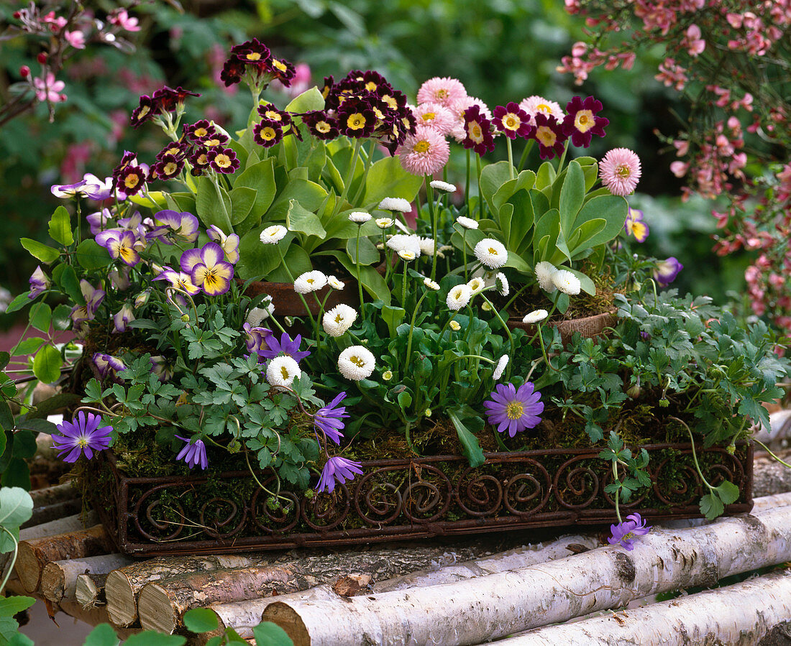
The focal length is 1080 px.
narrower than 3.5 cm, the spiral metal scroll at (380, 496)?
no
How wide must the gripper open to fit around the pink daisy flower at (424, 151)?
4.0 cm
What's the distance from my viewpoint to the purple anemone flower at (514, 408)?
81.7 cm
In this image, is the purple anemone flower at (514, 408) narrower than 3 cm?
no
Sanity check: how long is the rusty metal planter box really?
49.0 cm
